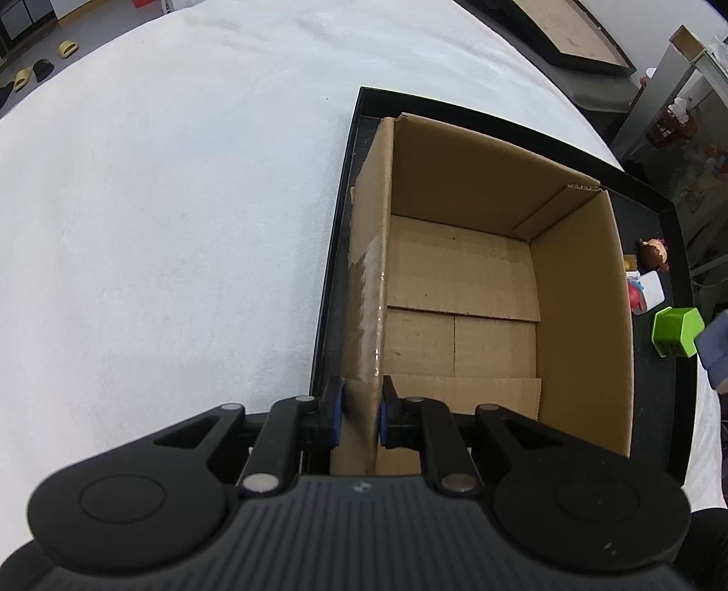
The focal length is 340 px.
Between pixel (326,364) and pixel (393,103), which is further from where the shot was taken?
Pixel (393,103) is deeper.

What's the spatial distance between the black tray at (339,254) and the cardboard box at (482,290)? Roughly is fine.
~0.11 m

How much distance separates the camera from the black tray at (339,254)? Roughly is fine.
I'd say 0.24 m.

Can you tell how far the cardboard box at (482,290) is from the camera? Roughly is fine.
It's roughly 0.23 m from the lens.

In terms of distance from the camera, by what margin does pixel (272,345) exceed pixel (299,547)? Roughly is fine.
Around 0.18 m, I think.

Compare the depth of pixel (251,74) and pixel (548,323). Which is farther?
Pixel (251,74), by depth.

